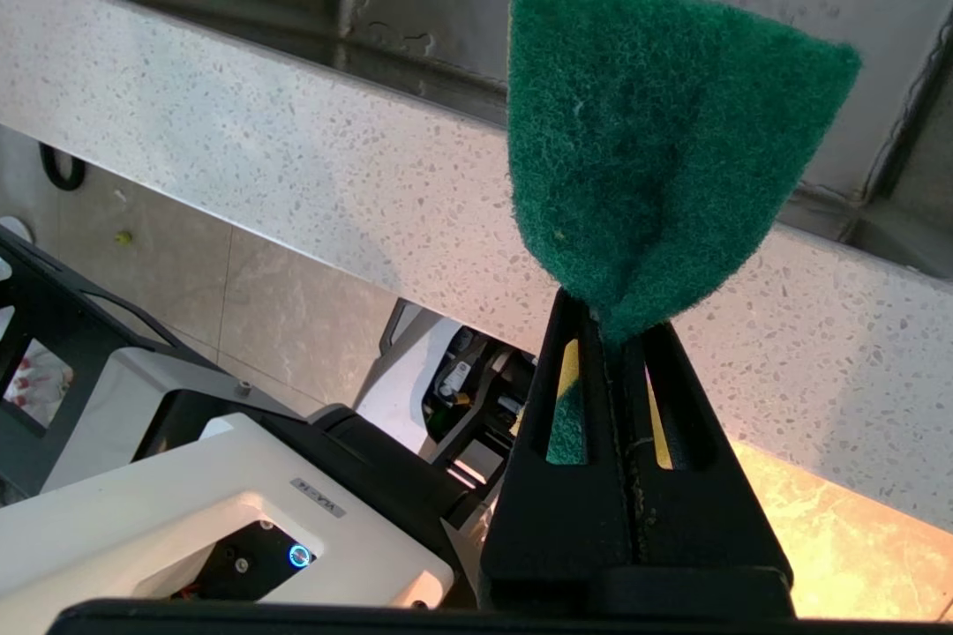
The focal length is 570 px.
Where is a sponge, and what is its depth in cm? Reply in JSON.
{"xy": [677, 95], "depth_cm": 9.5}
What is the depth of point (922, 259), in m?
0.272
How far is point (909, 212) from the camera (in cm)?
35.1
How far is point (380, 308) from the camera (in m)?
1.442
